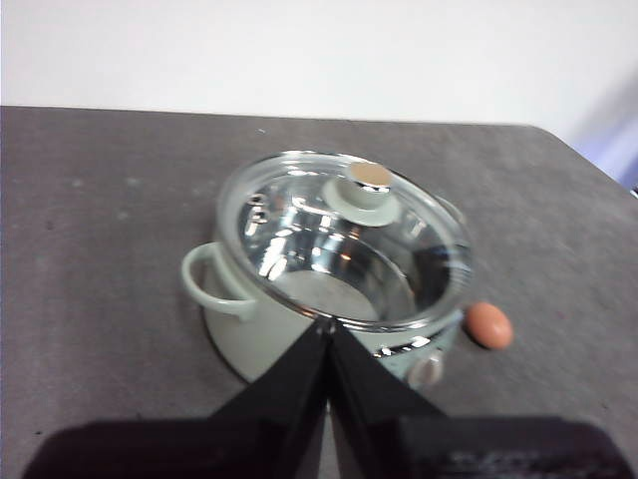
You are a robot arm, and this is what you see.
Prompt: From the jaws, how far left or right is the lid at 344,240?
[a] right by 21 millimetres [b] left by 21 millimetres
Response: a

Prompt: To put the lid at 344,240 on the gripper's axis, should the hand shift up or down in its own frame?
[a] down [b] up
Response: a

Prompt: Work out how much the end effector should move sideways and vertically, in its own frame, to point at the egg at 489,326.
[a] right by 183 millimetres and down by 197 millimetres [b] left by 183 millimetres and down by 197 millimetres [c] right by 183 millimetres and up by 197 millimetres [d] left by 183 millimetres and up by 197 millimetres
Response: a

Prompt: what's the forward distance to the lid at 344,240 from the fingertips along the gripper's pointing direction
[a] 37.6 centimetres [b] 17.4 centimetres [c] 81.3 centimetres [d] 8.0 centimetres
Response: a

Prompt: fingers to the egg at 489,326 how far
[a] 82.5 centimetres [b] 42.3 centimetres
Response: b

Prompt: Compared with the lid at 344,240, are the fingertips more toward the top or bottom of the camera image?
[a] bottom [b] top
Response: a

